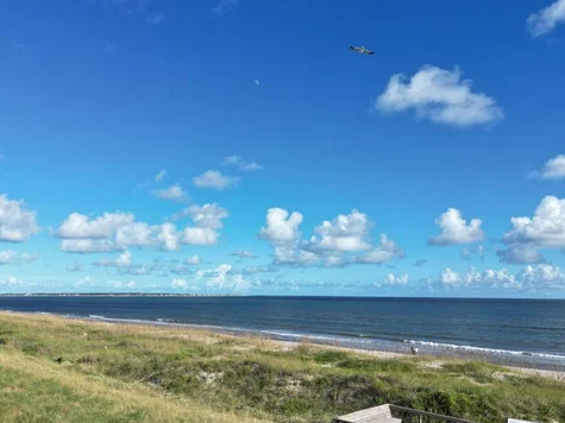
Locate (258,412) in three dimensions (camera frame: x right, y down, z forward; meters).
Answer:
(-0.95, 8.02, 20.06)

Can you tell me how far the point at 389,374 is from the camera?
24.3 metres

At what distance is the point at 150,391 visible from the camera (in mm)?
22888

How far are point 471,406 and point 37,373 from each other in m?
17.9

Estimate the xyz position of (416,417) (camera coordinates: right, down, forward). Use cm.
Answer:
(506, 780, 1927)

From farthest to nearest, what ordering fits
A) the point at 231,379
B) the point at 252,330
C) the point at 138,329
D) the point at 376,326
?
the point at 376,326 > the point at 252,330 > the point at 138,329 > the point at 231,379

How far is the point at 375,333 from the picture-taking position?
66.5m

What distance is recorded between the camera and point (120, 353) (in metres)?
31.1

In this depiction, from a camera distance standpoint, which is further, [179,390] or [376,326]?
[376,326]

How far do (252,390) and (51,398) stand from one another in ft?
30.4

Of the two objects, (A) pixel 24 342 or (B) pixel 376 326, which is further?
(B) pixel 376 326

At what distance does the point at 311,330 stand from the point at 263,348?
3467 cm

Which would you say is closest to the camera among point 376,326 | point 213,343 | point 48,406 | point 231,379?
point 48,406

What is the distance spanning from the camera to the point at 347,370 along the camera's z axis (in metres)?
26.5

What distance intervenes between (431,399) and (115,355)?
18847mm

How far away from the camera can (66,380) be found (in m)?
20.5

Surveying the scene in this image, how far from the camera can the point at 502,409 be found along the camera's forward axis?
19.5 m

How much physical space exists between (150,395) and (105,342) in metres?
16.6

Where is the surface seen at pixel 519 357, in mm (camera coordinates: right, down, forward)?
(19713, 12196, 42916)

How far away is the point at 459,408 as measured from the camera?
19738 mm

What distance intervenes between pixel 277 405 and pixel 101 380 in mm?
8448

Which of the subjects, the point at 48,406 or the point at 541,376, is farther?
the point at 541,376

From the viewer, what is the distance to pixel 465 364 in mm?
29603
